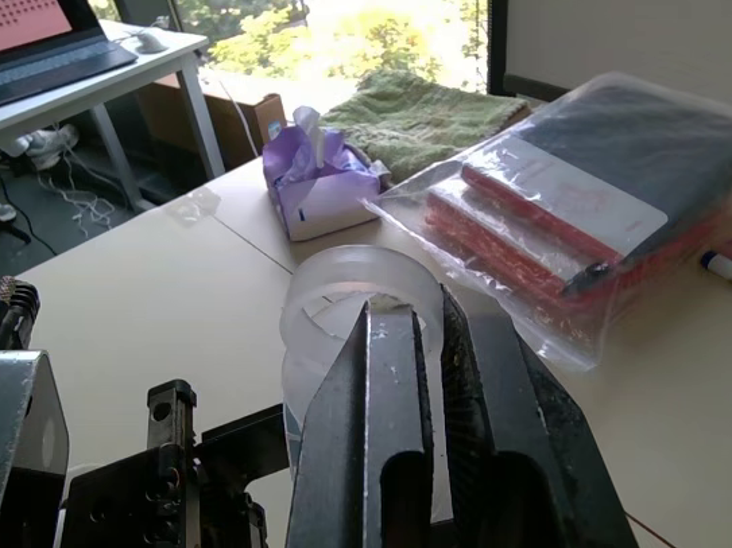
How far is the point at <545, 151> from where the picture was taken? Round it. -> 43 centimetres
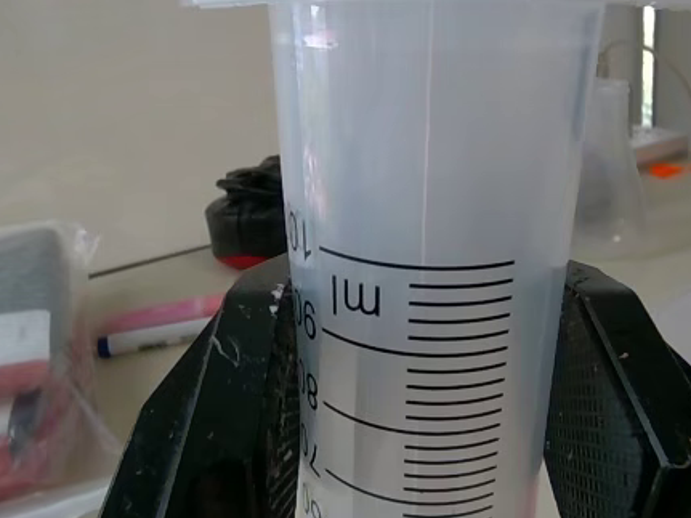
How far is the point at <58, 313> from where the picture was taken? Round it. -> 36 centimetres
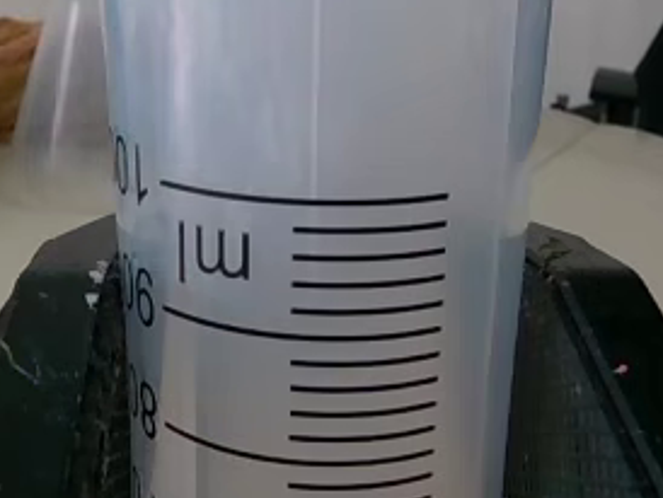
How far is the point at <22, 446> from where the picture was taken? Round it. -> 6 centimetres
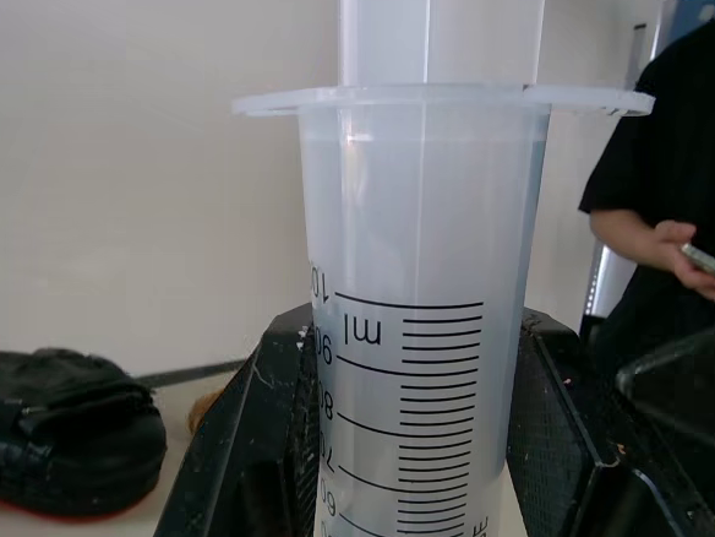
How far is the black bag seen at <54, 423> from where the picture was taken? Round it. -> 33 centimetres
